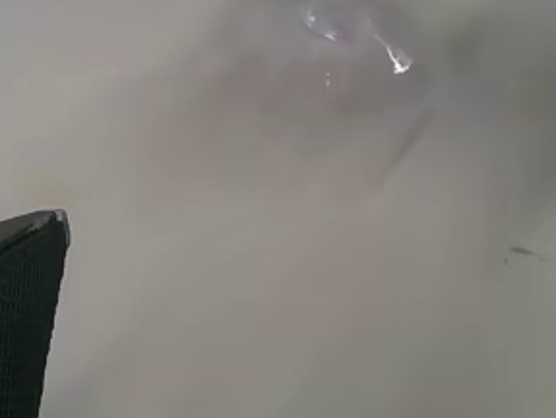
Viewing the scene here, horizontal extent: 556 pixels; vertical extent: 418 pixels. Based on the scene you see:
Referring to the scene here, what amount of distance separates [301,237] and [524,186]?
0.242 ft

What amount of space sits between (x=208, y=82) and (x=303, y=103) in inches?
1.33

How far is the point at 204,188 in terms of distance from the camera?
224mm

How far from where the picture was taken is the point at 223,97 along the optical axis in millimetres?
255

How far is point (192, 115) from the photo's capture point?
0.248 m

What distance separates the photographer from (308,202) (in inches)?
8.78

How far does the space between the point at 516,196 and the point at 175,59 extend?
124 mm

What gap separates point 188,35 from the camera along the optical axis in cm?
27.9

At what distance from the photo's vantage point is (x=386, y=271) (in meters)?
0.205

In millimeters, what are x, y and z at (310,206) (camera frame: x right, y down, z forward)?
(10, -1, 222)

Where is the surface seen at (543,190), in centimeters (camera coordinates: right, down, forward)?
(8.1, -0.6, 23.5)

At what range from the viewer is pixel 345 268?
20.5 centimetres

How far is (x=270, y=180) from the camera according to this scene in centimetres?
22.9

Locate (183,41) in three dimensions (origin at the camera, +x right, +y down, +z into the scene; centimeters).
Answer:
(-3.4, -6.2, 27.7)

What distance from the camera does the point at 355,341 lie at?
186 mm
